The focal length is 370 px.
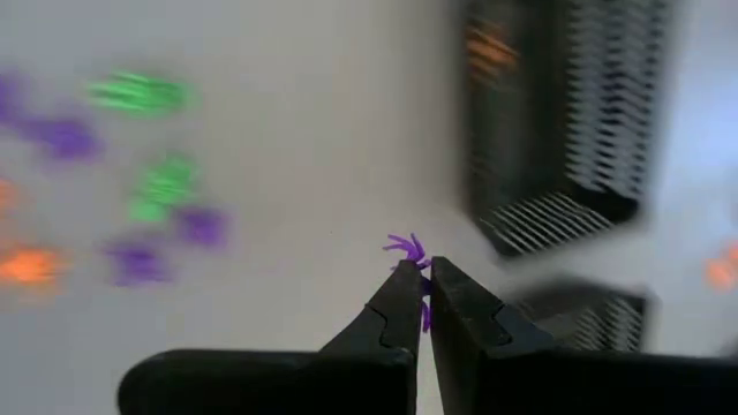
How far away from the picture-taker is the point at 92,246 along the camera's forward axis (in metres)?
0.184

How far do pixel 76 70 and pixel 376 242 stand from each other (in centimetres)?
17.3

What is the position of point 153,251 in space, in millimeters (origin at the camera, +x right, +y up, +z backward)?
(-114, -21, -194)

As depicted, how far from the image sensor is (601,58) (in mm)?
240

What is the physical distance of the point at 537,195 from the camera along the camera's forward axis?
0.264m

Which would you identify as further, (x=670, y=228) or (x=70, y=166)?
(x=670, y=228)

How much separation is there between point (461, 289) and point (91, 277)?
0.634ft

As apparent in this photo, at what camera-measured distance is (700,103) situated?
30.0cm

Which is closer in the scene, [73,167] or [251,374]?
[251,374]

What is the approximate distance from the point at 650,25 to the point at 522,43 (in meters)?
0.078

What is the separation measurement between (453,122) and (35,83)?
0.209 m

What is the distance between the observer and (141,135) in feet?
0.584

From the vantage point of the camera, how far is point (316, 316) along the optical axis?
0.238m

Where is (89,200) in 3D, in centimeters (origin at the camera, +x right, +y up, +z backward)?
(-13.6, 0.5, -17.8)

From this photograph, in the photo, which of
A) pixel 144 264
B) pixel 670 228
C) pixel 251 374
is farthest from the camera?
pixel 670 228

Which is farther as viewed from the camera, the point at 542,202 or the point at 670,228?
the point at 670,228

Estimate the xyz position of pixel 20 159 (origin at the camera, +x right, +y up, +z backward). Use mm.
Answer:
(-157, 23, -164)

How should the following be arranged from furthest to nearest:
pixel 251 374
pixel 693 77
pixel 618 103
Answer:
pixel 693 77 → pixel 618 103 → pixel 251 374

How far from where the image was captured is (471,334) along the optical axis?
0.205ft

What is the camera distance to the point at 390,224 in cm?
23.7

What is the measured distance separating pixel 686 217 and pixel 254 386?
16.64 inches

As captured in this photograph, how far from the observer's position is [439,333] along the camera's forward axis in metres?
0.080

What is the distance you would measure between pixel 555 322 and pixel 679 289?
218 millimetres
